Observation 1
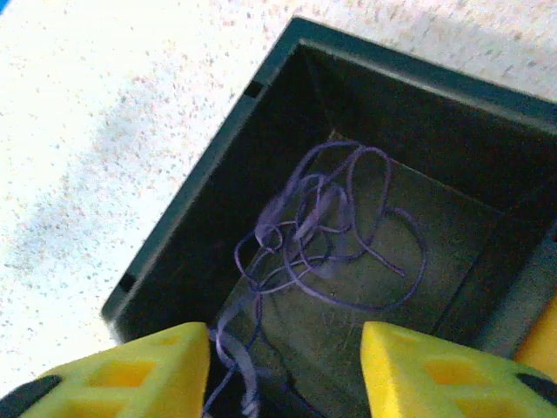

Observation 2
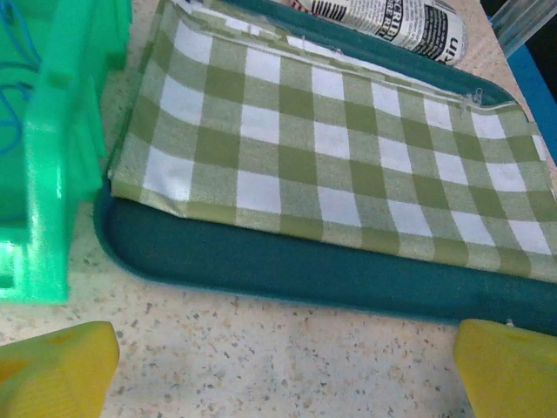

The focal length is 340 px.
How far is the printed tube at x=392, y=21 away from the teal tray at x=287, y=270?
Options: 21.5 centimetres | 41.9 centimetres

21.5 centimetres

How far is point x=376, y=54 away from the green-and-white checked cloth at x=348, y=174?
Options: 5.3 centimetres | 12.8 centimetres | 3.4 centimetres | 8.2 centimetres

12.8 centimetres

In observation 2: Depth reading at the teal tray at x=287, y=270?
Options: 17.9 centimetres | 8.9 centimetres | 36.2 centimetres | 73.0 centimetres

17.9 centimetres

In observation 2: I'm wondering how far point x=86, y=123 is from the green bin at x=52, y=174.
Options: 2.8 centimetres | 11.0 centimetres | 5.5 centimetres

2.8 centimetres

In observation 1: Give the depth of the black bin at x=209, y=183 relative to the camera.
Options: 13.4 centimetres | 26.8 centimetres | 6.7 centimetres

13.4 centimetres

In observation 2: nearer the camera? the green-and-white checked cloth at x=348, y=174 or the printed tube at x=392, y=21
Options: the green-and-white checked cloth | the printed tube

the green-and-white checked cloth

